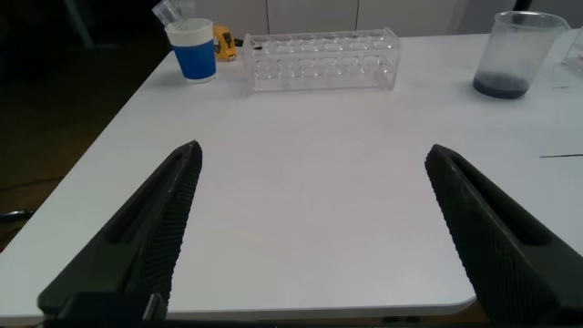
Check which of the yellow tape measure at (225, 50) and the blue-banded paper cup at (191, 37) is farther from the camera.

the yellow tape measure

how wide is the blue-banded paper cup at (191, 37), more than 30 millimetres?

yep

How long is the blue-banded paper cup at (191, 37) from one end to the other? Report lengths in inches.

4.2 inches

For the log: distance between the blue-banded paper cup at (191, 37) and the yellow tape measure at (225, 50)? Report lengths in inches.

4.8 inches

